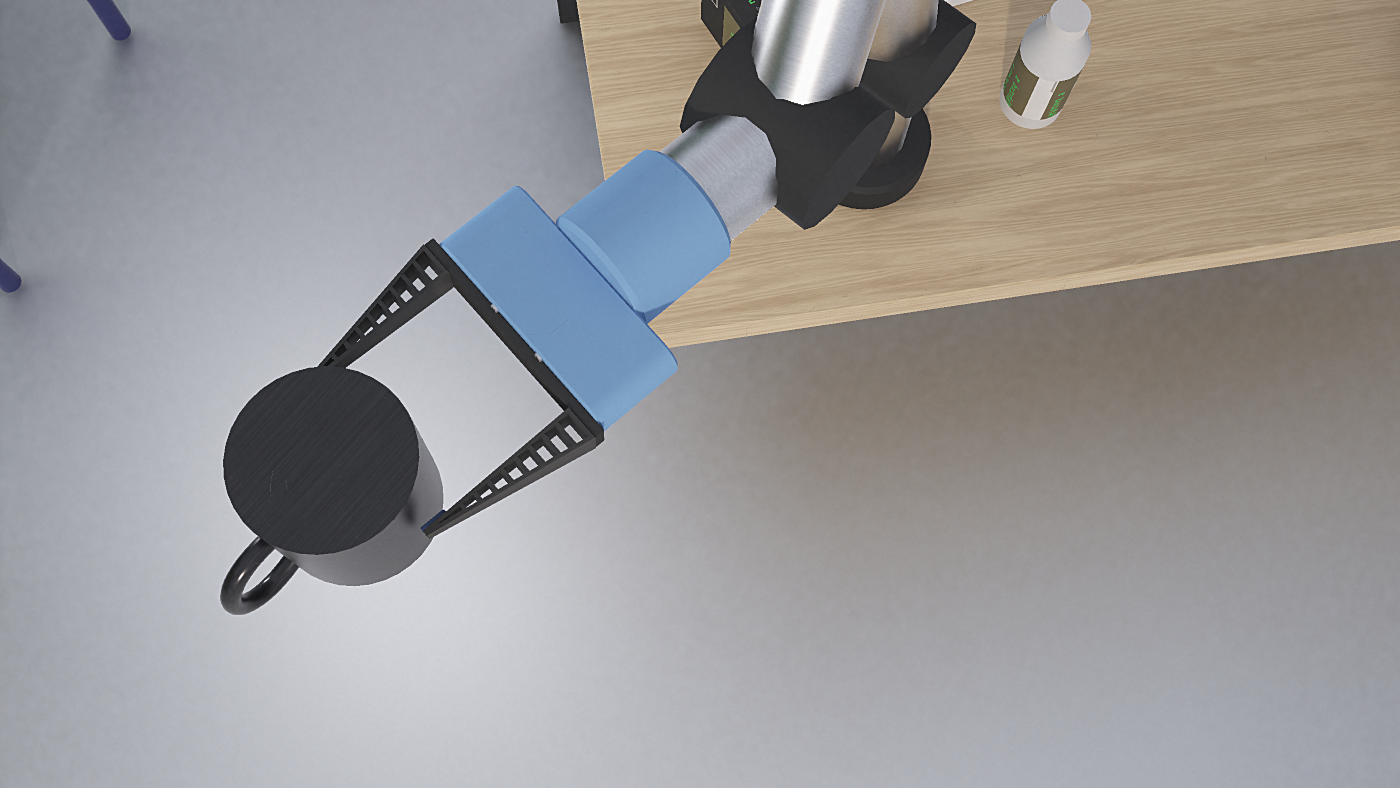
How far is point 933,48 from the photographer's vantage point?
0.966 metres

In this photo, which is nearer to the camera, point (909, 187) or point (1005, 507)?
point (909, 187)

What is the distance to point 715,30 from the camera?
1.193 m

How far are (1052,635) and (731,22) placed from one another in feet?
3.085

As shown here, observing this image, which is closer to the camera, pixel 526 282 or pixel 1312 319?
pixel 526 282

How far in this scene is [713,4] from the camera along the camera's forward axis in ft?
3.818

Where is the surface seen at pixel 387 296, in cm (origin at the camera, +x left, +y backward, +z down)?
(15.8, -74.4, -4.9)

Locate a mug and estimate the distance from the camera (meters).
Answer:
(327, 483), 0.673 meters

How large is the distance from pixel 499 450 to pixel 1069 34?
38.44 inches

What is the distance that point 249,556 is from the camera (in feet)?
2.228

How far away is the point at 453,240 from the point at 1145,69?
27.44 inches

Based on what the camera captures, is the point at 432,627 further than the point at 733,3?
Yes

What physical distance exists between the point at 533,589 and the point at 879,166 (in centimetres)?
83.5

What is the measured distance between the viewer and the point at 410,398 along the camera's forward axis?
184.8 cm

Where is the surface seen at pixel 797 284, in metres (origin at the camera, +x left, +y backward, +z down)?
(-0.076, -1.142, -0.085)

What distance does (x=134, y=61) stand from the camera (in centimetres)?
198.7

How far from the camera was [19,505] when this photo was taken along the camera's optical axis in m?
1.798

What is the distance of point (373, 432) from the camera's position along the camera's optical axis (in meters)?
0.680
